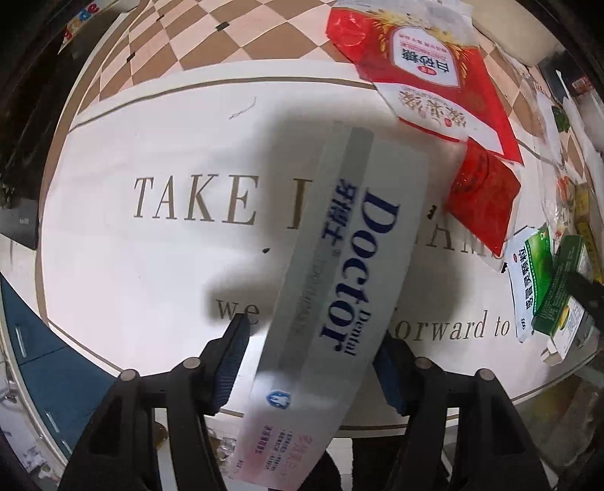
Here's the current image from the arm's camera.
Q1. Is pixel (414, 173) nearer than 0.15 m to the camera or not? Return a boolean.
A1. True

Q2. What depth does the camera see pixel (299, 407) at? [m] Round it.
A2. 0.07 m

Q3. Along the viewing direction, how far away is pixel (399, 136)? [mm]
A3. 96 mm

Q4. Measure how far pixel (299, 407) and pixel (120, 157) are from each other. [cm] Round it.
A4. 16 cm

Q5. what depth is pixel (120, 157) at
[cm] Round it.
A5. 10 cm

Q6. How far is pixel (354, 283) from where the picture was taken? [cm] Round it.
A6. 7 cm

